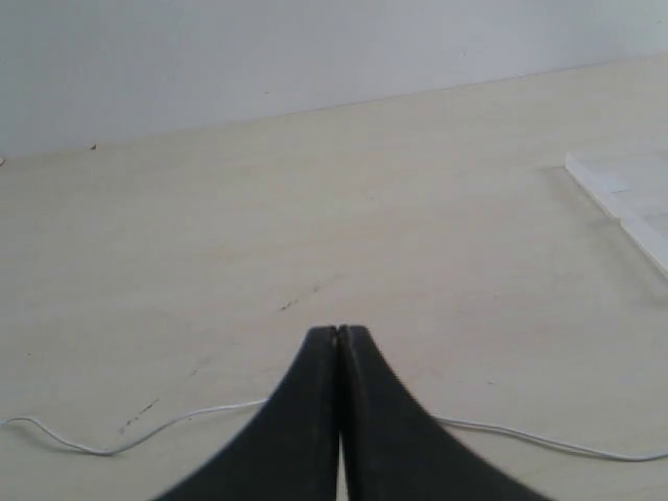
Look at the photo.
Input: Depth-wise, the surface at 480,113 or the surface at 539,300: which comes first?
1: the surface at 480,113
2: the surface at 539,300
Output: 2
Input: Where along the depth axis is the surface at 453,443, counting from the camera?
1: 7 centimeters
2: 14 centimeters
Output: 1
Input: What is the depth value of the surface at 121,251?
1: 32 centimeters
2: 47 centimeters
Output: 2
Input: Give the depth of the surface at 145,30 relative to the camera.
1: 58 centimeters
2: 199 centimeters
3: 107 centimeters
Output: 1
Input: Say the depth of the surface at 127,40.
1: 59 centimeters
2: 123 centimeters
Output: 1
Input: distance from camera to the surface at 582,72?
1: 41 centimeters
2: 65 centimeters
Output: 2
